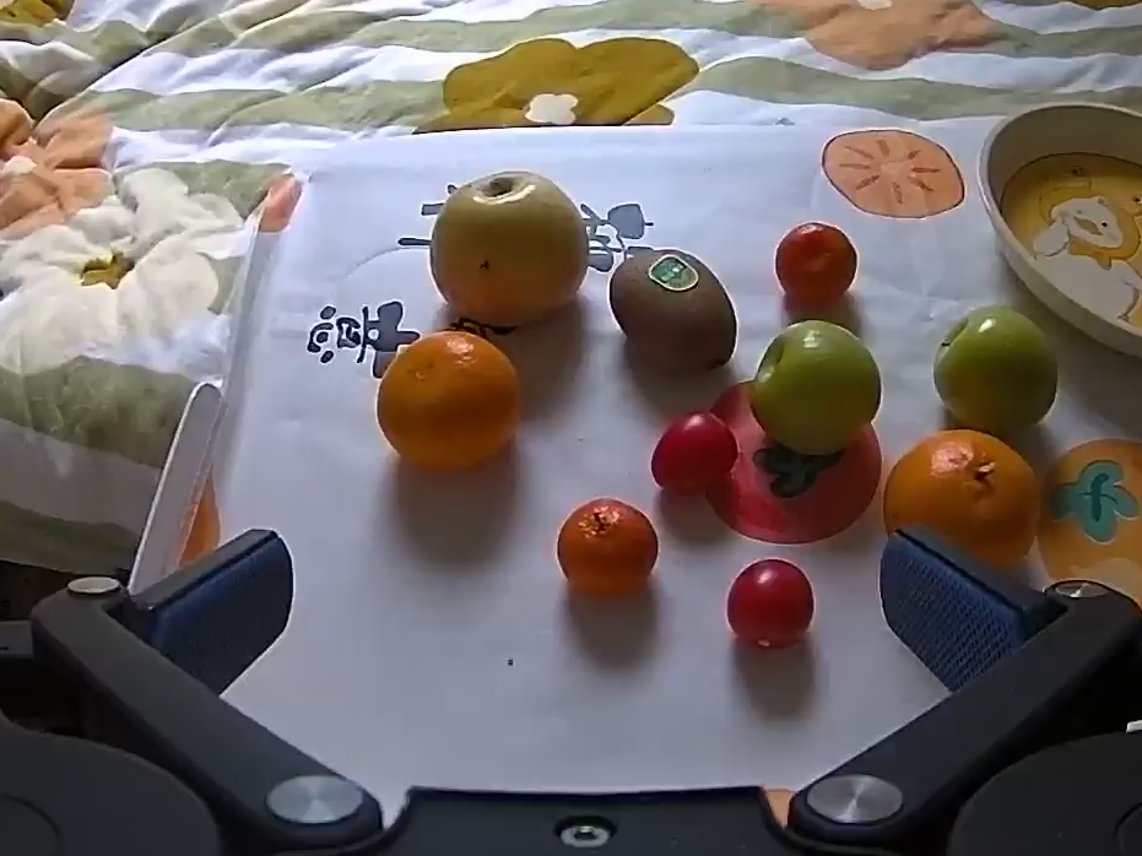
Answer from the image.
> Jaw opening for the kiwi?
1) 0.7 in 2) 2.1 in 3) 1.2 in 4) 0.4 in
2)
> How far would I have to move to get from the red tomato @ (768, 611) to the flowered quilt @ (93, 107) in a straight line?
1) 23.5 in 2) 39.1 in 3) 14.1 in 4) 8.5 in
2)
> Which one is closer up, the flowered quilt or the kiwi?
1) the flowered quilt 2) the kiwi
2)
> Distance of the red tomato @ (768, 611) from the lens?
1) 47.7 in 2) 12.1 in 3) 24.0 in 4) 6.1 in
2)
